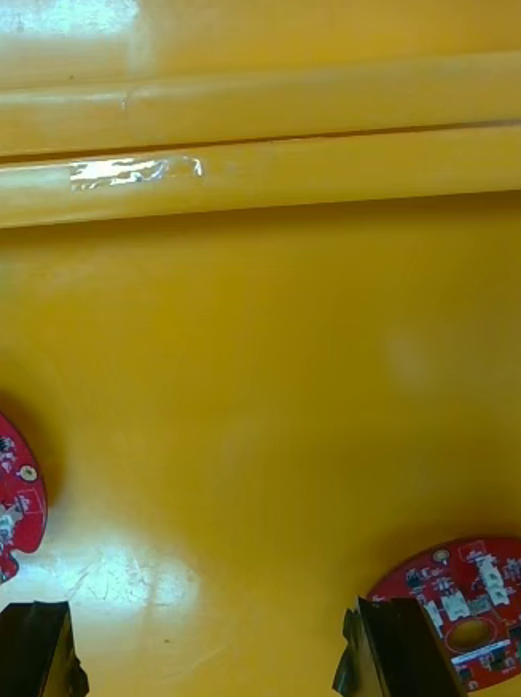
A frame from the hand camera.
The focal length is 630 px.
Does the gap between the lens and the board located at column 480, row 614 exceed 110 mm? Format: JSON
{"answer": true}

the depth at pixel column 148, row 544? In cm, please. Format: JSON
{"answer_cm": 25.0}

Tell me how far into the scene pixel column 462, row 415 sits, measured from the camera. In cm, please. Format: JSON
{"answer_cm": 24.1}

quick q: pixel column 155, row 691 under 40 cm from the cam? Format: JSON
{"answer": true}

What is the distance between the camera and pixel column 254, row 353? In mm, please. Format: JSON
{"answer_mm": 227}

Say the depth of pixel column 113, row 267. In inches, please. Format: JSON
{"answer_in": 8.4}

